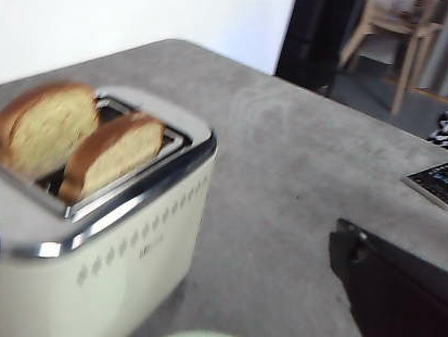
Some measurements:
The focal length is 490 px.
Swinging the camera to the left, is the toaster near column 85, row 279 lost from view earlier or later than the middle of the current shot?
later
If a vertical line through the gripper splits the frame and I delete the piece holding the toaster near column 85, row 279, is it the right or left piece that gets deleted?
left
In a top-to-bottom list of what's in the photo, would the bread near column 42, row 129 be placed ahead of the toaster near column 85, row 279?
yes
